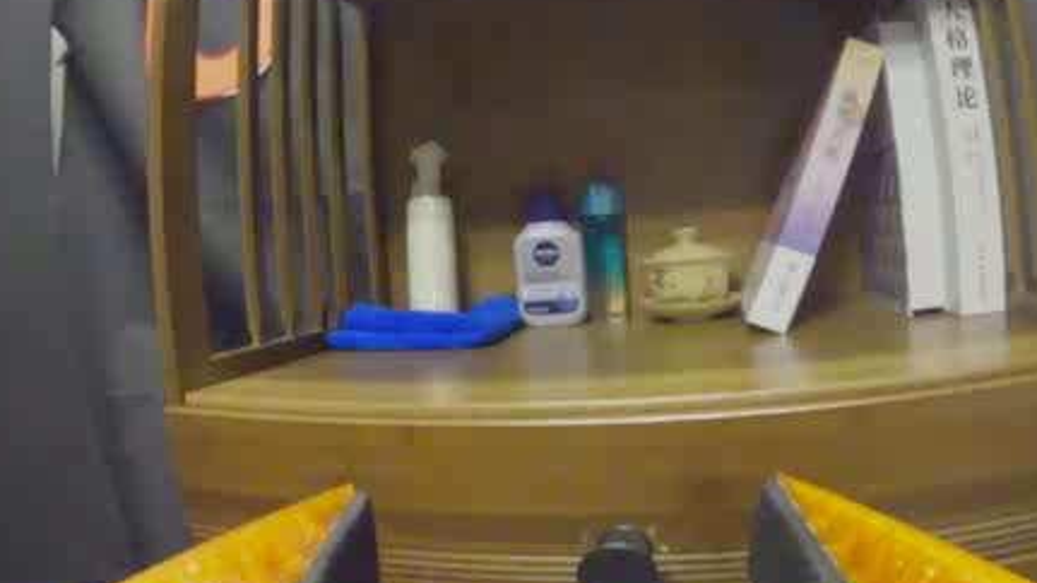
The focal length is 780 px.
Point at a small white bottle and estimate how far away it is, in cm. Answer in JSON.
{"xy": [554, 292], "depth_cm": 68.0}
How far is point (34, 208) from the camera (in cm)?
102.8
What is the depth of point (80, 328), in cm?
107.5
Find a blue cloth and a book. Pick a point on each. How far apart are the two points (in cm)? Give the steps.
Blue cloth: pixel (383, 328), depth ≈ 59.4 cm
Book: pixel (843, 112), depth ≈ 52.0 cm
Offset across the image ≈ 38.9 cm
Depth offset = 59.4 - 52.0 = 7.4 cm
Straight-line distance = sqrt(offset across the image^2 + depth offset^2) = sqrt(38.9^2 + 7.4^2) = 39.6 cm
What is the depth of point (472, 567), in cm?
36.1
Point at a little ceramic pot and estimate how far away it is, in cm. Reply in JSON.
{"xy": [682, 287], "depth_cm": 62.6}
